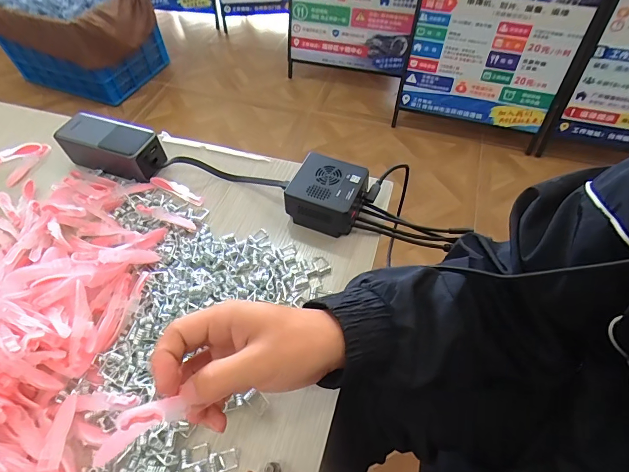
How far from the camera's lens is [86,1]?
147.6 centimetres

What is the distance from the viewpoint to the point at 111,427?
0.305 m

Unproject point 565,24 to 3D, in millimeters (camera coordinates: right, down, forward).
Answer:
(1003, -846, 1456)

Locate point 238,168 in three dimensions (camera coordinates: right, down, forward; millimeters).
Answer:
(-103, -91, 494)

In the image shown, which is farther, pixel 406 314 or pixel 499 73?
pixel 499 73

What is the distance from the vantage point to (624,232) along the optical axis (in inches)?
9.92

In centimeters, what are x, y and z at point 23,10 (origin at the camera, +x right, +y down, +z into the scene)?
(-117.0, -90.4, 146.3)

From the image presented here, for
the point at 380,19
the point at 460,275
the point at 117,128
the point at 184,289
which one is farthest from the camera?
the point at 380,19

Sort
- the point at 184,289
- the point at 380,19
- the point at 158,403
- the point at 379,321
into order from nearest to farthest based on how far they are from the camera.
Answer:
1. the point at 158,403
2. the point at 379,321
3. the point at 184,289
4. the point at 380,19

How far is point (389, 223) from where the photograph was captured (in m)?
0.432

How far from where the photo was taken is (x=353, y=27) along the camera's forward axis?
1.713m

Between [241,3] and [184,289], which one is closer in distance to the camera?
[184,289]

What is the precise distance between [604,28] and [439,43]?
0.601 m

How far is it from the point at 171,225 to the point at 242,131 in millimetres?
1333

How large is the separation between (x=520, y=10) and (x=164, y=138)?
66.29 inches

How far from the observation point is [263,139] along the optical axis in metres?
1.661

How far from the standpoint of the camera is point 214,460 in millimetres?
295

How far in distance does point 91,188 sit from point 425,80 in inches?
59.91

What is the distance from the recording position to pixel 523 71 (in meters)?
1.520

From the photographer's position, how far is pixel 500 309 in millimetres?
330

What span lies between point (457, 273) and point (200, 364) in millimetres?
232

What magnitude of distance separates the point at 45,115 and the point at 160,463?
1.828 ft
